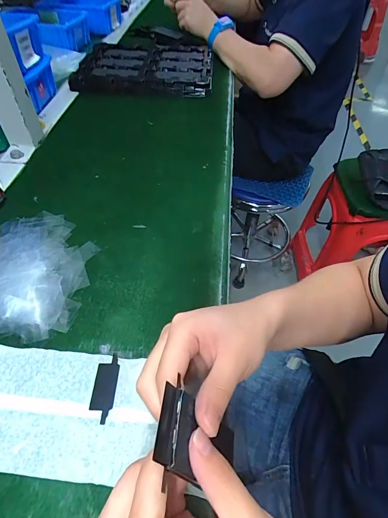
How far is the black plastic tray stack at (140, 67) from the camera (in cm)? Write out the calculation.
Edge pixels: (70, 75), (211, 80)
Actual size ≈ 29.3 cm
Size in the image = √((211 - 70)² + (80 - 75)²) = 141 px
Focal length ≈ 310 px
Distance from the camera = focal length × actual size / size in the image = 310 × 29.3 / 141 = 64.4 cm
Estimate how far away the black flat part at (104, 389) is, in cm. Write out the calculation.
Edge pixels: (115, 354), (100, 424)
Actual size ≈ 6.0 cm
Size in the image = √((115 - 100)² + (424 - 354)²) = 72 px
Distance from the camera = focal length × actual size / size in the image = 310 × 6.0 / 72 = 25.8 cm
